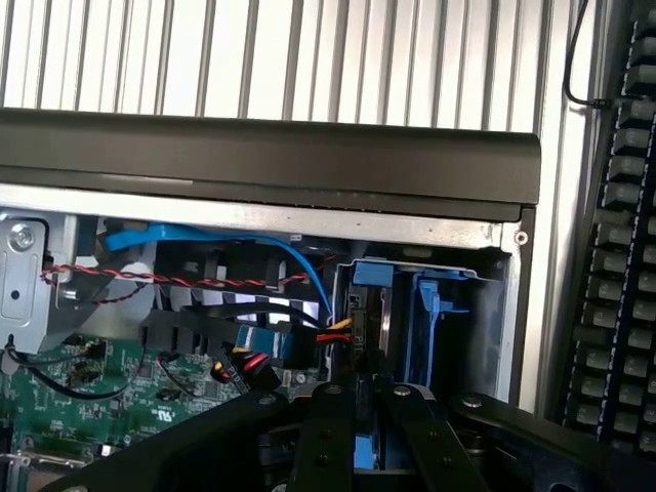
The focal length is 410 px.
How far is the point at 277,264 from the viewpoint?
0.749 feet

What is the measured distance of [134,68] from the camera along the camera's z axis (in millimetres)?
369

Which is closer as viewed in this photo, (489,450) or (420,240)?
(489,450)

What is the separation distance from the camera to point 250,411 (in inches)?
3.72

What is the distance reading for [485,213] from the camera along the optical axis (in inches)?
6.06

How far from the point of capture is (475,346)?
0.653 feet

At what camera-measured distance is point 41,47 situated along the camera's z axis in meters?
0.382

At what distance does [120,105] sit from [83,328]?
0.207 metres

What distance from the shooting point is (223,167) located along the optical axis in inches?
6.62

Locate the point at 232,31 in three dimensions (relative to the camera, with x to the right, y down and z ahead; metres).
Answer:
(-0.085, -0.196, 0.358)

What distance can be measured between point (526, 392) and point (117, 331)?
1.125ft

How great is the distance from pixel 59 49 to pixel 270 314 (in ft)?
1.136

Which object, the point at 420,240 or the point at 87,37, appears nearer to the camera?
the point at 420,240

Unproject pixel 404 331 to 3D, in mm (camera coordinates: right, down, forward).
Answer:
(40, 42, 209)

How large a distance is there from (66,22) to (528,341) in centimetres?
50.0

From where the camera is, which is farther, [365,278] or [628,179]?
[628,179]

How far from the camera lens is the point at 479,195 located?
0.153 m
